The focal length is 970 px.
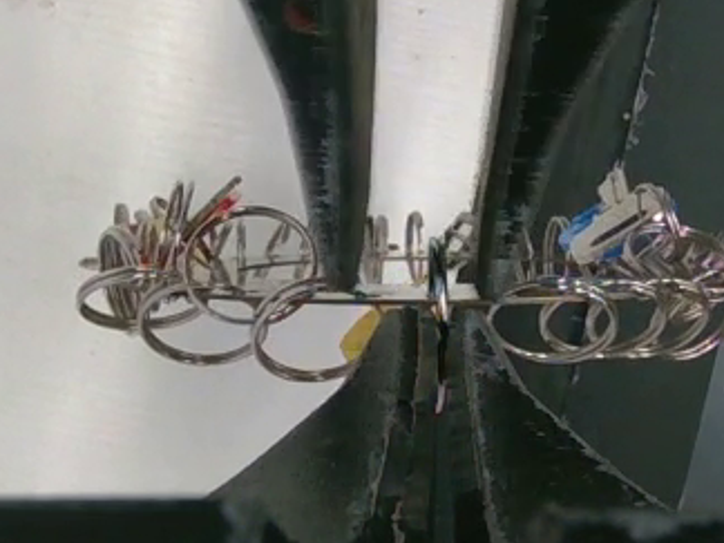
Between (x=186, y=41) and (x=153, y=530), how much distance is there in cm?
38.9

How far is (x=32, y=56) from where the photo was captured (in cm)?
40.1

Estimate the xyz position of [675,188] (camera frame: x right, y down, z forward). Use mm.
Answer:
(143, -37, 429)

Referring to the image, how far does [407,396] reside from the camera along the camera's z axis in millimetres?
108

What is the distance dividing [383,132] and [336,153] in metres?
0.290

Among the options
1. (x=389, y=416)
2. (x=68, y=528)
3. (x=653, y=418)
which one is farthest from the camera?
(x=653, y=418)

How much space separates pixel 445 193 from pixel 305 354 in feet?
0.300

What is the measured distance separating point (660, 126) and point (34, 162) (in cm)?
26.8

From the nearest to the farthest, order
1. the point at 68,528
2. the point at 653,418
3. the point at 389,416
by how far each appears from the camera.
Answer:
the point at 68,528
the point at 389,416
the point at 653,418

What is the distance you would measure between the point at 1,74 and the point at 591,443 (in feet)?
0.972

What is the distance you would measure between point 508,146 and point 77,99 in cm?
31.5

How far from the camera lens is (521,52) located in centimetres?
11.3

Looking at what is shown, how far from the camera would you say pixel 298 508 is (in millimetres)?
77

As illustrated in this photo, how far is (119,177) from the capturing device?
16.10 inches

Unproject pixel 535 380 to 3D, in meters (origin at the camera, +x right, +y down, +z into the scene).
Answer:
(0.078, 0.049, 0.434)

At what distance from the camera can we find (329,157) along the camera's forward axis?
13.0cm

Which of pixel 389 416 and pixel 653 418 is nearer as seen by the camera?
pixel 389 416

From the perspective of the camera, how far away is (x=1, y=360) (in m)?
0.413

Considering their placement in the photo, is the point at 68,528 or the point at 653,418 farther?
the point at 653,418

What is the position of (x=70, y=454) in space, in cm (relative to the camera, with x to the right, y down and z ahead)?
(-11.9, 7.5, 41.9)

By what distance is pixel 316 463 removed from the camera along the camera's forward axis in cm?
8.9

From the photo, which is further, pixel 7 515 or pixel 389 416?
pixel 389 416

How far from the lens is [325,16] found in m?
0.112
